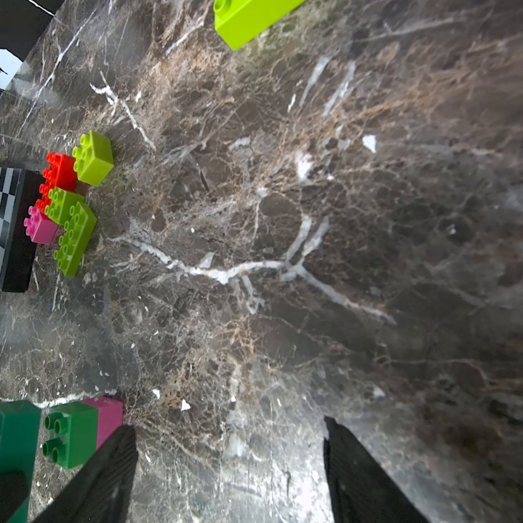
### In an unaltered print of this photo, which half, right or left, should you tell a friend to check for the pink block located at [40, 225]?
Left.

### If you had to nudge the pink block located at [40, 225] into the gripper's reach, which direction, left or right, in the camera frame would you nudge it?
Right.

